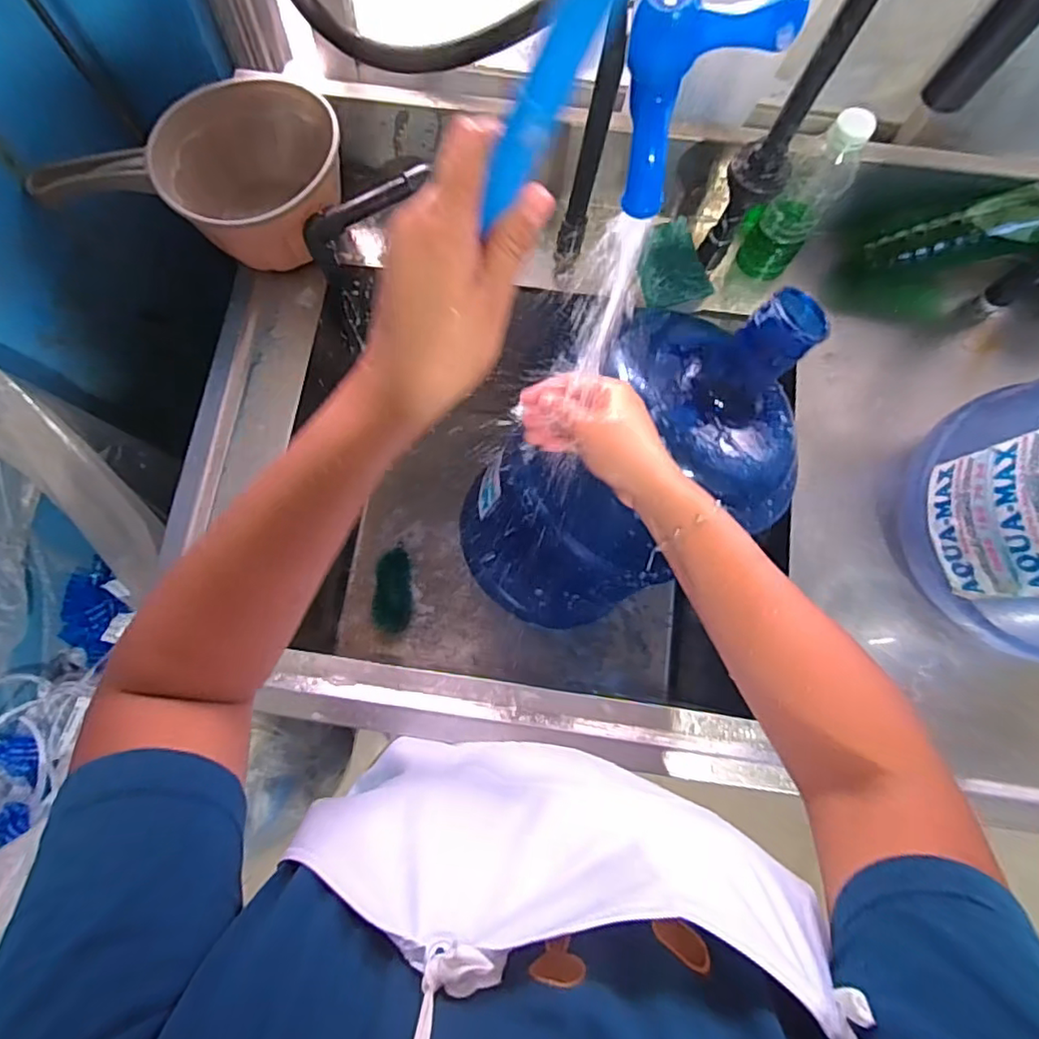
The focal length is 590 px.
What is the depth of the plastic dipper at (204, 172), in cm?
61.4
